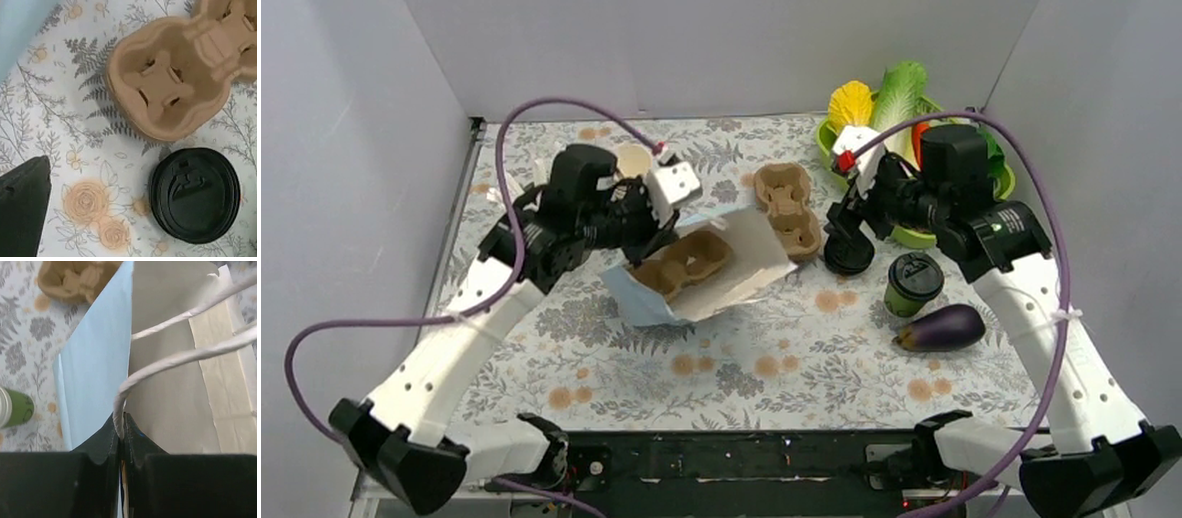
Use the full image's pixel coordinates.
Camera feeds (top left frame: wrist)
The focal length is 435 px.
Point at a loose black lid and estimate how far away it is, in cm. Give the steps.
Pixel: (193, 194)
Opposite edges: (194, 148), (194, 243)
Apparent size = 243 - 148 = 95 px
Actual size ~ 9.1 cm
Distance from the camera = focal length * actual size / apparent size = 435 * 9.1 / 95 = 41.7 cm
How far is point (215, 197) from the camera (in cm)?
44.0
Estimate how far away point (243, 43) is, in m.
0.473
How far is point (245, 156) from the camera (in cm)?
47.7
